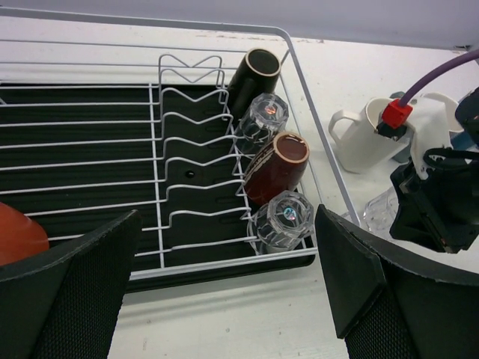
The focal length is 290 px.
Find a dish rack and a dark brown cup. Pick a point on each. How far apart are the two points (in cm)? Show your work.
Dish rack: pixel (90, 105), depth ≈ 39.7 cm
Dark brown cup: pixel (254, 73), depth ≈ 36.9 cm
Offset in the image plane ≈ 22.7 cm
Depth offset = 39.7 - 36.9 = 2.8 cm
Distance = √(offset in the image plane² + depth offset²) = √(22.7² + 2.8²) = 22.9 cm
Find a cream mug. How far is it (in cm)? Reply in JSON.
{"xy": [367, 134], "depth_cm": 41.6}
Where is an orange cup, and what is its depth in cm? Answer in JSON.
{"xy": [15, 233], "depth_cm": 25.0}
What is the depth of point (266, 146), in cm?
32.2
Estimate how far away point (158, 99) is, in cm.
42.3
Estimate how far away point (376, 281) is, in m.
0.076
